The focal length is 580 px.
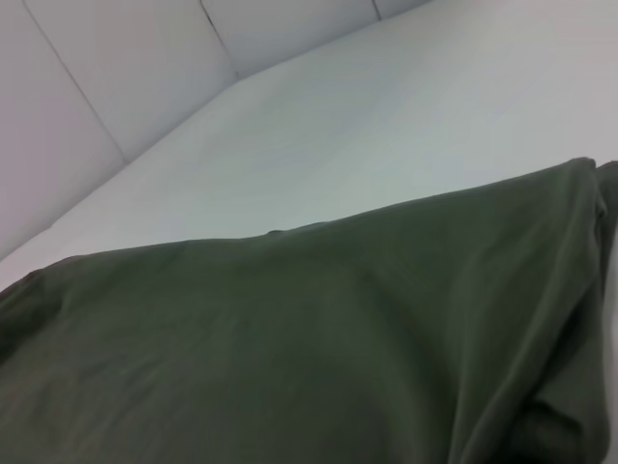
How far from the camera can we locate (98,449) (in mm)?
334

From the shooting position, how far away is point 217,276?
1.511ft

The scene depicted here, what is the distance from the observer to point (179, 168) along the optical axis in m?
0.887

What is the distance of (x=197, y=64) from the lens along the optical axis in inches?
50.69

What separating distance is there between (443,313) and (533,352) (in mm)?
58

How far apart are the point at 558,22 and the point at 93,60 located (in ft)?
2.665

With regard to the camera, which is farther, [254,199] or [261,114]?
[261,114]

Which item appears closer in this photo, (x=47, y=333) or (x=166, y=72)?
(x=47, y=333)

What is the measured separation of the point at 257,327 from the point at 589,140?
24.6 cm

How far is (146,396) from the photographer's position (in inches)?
14.17

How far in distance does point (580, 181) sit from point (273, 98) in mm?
746

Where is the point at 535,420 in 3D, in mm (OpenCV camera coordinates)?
(82, 69, 220)

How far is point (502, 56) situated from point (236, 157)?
13.99 inches

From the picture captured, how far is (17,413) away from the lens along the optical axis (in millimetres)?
420

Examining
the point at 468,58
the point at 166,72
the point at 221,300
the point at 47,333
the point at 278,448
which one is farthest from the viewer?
the point at 166,72

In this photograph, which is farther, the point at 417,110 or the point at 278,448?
the point at 417,110

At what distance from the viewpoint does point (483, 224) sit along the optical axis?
345mm

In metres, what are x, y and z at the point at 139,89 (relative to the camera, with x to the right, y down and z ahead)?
(-0.345, -0.286, 1.163)

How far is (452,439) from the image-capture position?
0.229 metres

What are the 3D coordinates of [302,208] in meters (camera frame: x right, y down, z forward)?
(-0.010, -0.023, 0.515)

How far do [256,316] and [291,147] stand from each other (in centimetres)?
35.6

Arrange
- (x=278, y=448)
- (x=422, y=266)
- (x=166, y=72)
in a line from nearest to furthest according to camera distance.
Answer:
1. (x=278, y=448)
2. (x=422, y=266)
3. (x=166, y=72)

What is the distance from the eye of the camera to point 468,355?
26.0 cm
